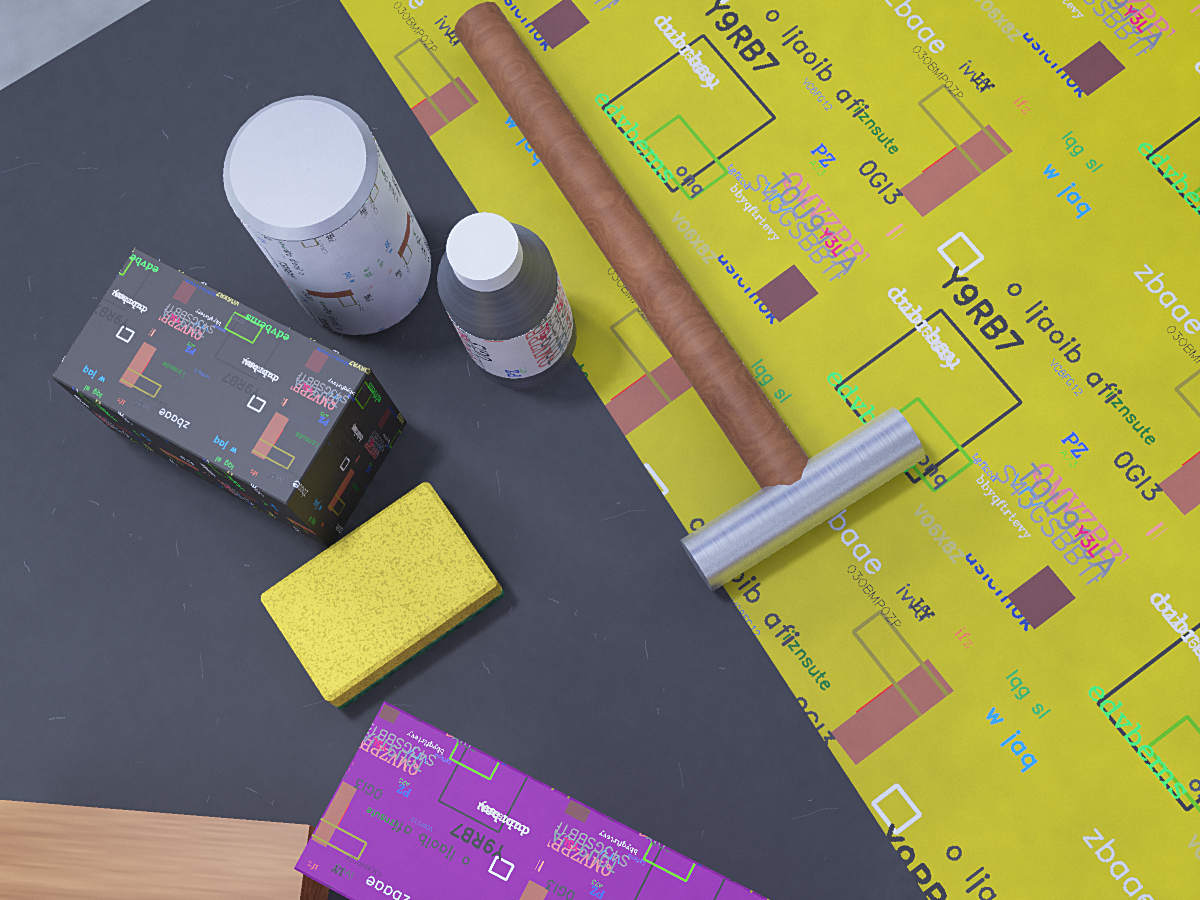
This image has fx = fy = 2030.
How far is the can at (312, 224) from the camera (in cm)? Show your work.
Physical size ≈ 6.4 cm
Opposite edges: (262, 250), (396, 182)
Size in pixels = √((396 - 262)² + (250 - 182)²) = 150 px
Distance from the camera = focal length × physical size / size in pixels = 2030 × 6.4 / 150 = 86.6 cm
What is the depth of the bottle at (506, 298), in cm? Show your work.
Physical size ≈ 4.9 cm
Opposite edges: (454, 325), (557, 274)
Size in pixels = √((557 - 454)² + (325 - 274)²) = 115 px
Distance from the camera = focal length × physical size / size in pixels = 2030 × 4.9 / 115 = 86.5 cm
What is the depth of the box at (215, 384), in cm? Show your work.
Physical size ≈ 14.2 cm
Opposite edges: (90, 316), (375, 472)
Size in pixels = √((375 - 90)² + (472 - 316)²) = 325 px
Distance from the camera = focal length × physical size / size in pixels = 2030 × 14.2 / 325 = 88.7 cm
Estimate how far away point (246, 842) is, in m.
0.840
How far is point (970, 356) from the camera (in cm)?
91.2
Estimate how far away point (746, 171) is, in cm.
95.1
